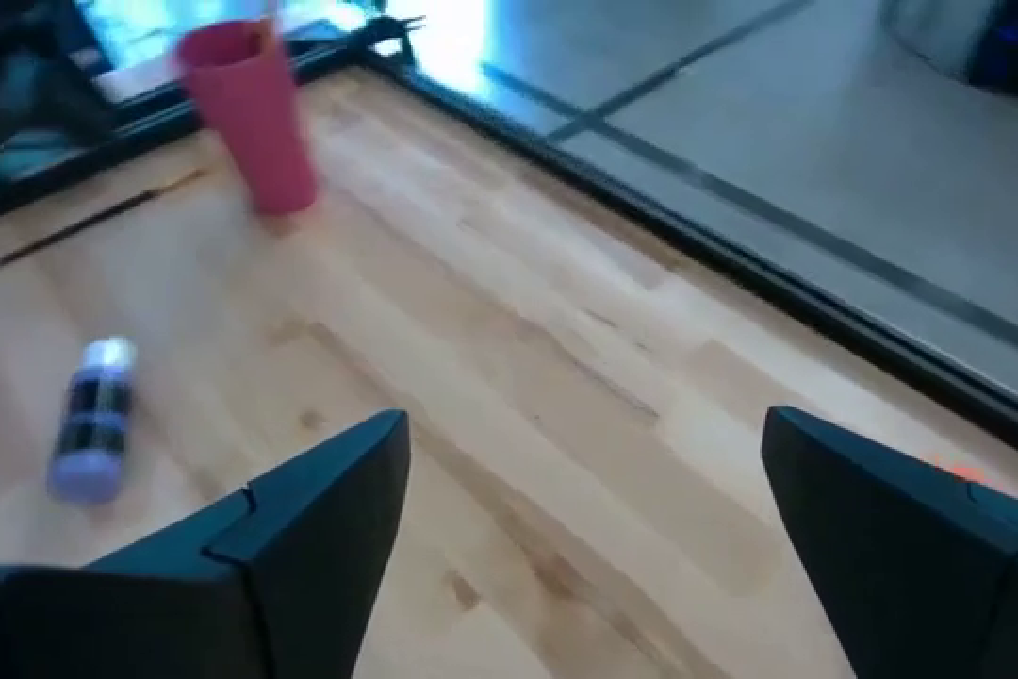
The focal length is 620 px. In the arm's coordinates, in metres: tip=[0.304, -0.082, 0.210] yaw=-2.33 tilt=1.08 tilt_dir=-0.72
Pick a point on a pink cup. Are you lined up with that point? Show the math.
Pink cup: at (238, 83)
Going straight down, the gripper lands: below the picture
Gap right in the picture ≈ -0.232 m
Gap up in the picture ≈ 0.353 m
Picture right, in the arm's axes = (cos(yaw), sin(yaw)) = (cos(-2.33), sin(-2.33)) = (-0.688, -0.725)
Picture up, in the arm's axes = (-sin(yaw), cos(yaw)) = (0.725, -0.688)
Move = gap right × picture right + gap up × picture up = -0.232 × (-0.688, -0.725) + 0.353 × (0.725, -0.688) = (0.416, -0.075) m
New position = tip + move = (0.304, -0.082) + (0.416, -0.075) = (0.720, -0.157) m
Length of the move = √(0.416² + (-0.075)²) = 0.423 m
Lined up (within 0.02 m)? 0.423 ≥ 0.02, so no
